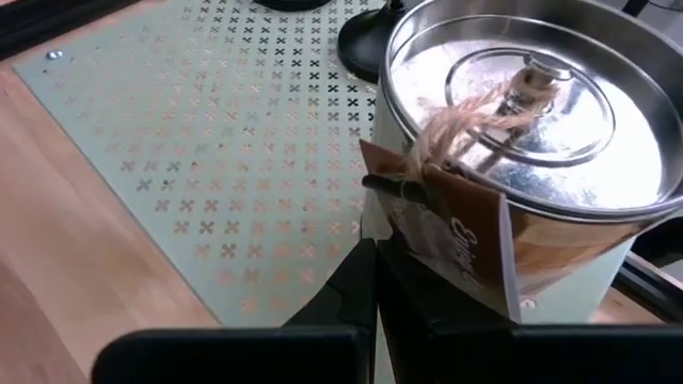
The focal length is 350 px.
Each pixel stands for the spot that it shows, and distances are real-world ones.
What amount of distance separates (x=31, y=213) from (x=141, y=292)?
0.448 feet

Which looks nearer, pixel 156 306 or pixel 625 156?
pixel 625 156

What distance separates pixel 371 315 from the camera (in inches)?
2.42

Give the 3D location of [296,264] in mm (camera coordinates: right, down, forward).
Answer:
(-22, 30, 145)

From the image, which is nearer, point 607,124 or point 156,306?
point 607,124

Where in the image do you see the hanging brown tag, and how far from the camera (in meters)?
(432,251), 0.084 meters

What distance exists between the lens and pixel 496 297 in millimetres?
74

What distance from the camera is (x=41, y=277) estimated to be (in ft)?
0.901

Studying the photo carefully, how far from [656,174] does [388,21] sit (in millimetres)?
160

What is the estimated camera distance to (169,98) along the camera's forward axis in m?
0.195

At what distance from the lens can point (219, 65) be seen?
21.2 centimetres

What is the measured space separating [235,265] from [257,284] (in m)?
0.013

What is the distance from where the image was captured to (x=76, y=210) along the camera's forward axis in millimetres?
307

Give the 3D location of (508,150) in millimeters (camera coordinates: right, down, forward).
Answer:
(38, -10, 82)

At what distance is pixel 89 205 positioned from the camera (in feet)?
1.018

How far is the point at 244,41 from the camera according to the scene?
225 mm

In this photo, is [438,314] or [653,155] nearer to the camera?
[438,314]

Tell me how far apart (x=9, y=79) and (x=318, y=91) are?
42.3 centimetres
